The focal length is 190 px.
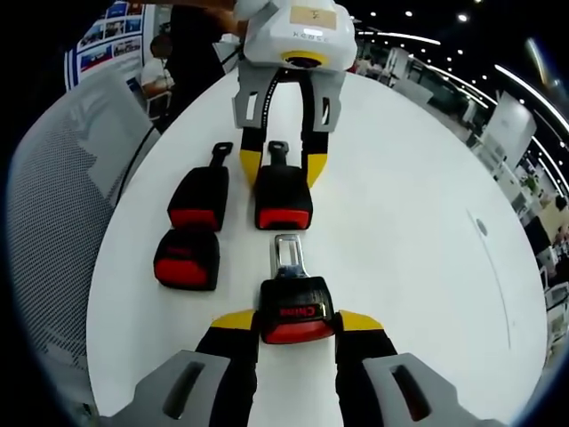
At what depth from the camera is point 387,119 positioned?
457 millimetres

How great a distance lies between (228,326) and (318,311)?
0.059 metres

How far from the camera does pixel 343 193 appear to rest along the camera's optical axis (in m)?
0.226

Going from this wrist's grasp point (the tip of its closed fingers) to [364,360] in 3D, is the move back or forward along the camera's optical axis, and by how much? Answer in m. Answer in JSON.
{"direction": "back", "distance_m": 0.073}

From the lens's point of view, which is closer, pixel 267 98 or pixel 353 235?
pixel 267 98

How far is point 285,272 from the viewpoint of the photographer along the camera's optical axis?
0.471 ft

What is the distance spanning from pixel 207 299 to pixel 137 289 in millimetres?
75

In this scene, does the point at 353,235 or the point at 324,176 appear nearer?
the point at 353,235

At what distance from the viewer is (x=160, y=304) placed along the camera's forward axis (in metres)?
0.121

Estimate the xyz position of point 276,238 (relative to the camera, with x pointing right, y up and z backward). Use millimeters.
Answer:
(-13, -18, -171)

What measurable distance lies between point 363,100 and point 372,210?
562 mm

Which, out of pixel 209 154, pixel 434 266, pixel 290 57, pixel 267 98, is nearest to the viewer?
pixel 290 57

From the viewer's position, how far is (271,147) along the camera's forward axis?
0.261 m

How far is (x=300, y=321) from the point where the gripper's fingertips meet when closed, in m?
0.018

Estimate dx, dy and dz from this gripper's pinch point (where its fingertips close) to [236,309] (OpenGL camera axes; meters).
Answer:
(-0.047, -0.010, -0.008)

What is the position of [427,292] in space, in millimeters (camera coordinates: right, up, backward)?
(152, -82, -158)

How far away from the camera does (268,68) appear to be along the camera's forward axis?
0.125m

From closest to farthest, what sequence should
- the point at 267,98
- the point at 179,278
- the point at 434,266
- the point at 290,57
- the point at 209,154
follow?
1. the point at 290,57
2. the point at 179,278
3. the point at 267,98
4. the point at 434,266
5. the point at 209,154

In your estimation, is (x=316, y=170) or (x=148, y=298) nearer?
(x=148, y=298)

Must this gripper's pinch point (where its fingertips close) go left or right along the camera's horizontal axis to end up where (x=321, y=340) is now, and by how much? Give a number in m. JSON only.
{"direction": "right", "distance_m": 0.020}

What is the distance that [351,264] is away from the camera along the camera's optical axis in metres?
0.170

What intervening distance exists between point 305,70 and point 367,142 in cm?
23.3

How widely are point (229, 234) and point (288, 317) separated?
98mm

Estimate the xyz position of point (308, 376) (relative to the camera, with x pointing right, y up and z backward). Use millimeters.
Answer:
(13, -121, -107)

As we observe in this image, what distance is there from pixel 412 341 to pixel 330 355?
87 mm

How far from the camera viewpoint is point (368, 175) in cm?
25.9

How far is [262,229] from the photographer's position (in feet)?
0.578
